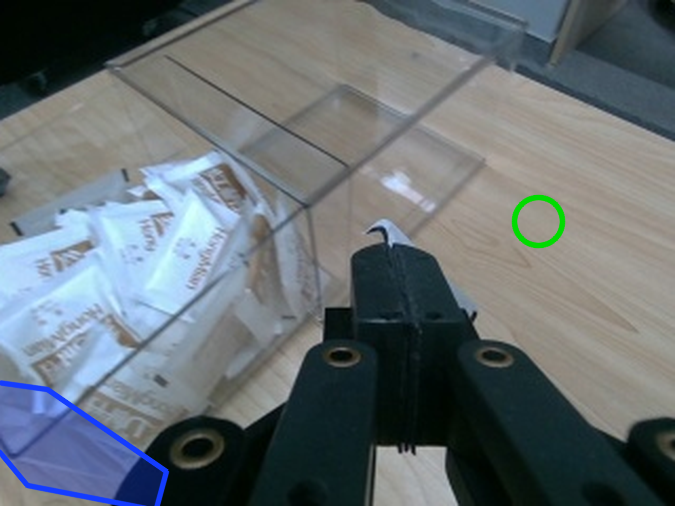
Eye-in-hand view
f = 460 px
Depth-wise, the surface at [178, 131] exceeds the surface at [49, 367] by 6.7 cm.
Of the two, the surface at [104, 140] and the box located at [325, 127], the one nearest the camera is the surface at [104, 140].
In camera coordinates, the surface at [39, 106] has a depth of 40.6 cm.
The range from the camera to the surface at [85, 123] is 25.5 cm.
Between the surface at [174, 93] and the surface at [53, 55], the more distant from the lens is the surface at [53, 55].
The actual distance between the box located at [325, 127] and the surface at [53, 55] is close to 122.6 cm.
